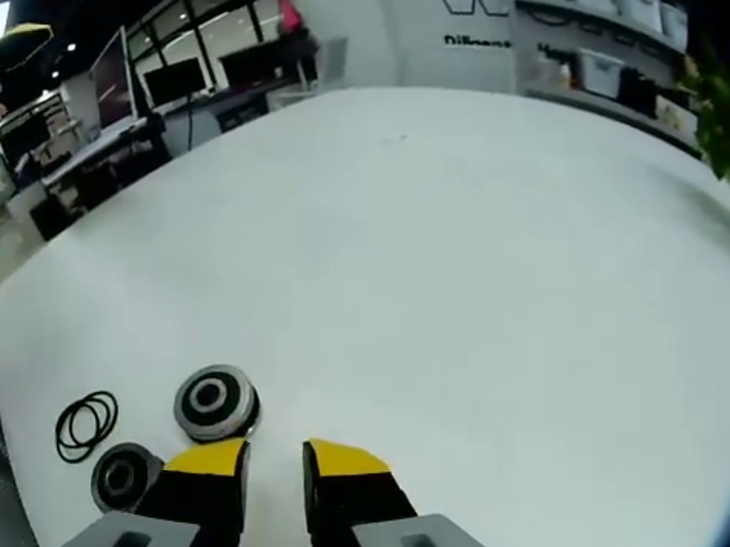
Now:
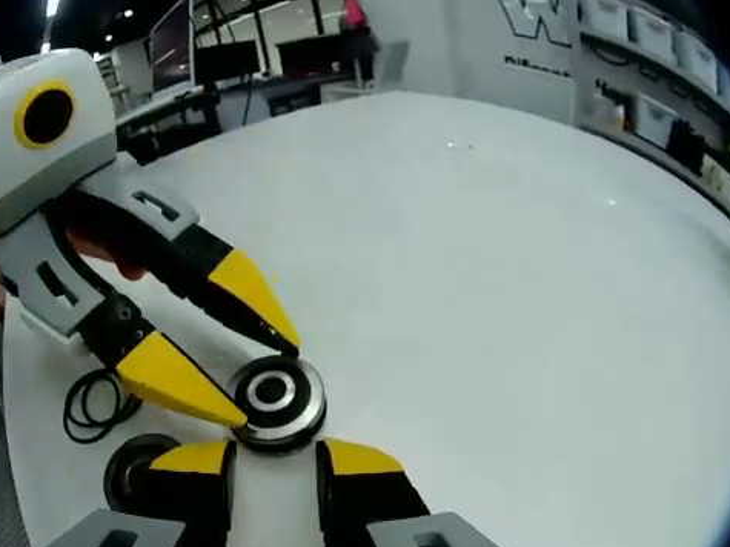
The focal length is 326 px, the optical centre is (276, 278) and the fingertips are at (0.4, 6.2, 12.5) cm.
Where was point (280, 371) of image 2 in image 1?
[215, 377]
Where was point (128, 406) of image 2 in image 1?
[106, 425]
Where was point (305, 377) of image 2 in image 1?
[235, 380]
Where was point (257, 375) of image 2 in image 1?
[197, 383]
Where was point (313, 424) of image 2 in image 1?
[246, 418]
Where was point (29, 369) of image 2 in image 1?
[20, 406]
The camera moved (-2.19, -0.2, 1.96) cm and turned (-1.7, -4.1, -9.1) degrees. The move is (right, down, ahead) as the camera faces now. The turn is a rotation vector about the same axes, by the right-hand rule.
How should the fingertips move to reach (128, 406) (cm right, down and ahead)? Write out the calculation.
Same point in image 1: (106, 425)
Lens distortion: too large to triangulate
Estimated depth ≈ 15.0 cm
Right of the camera ≈ -7.8 cm
Down from the camera ≈ 6.8 cm
From the fingertips = (right, down, depth) − fingertips = (-7.8, 6.8, 15.0) − (0.4, 6.2, 12.5) = (-8.2, 0.6, 2.5) cm
Is that point where the fingertips would close? no
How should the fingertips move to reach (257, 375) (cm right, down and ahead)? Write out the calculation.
Same point in image 1: (197, 383)
Lens distortion: too large to triangulate
Estimated depth ≈ 13.4 cm
Right of the camera = (x − centre x) × depth / focal length = (257 − 276) × 13.4 / 326 = -0.8 cm
Down from the camera = (y − centre y) × depth / focal length = (375 − 278) × 13.4 / 326 = 4.0 cm
From the fingertips = (right, down, depth) − fingertips = (-0.8, 4.0, 13.4) − (0.4, 6.2, 12.5) = (-1.2, -2.2, 0.9) cm
Is that point where the fingertips would close? no
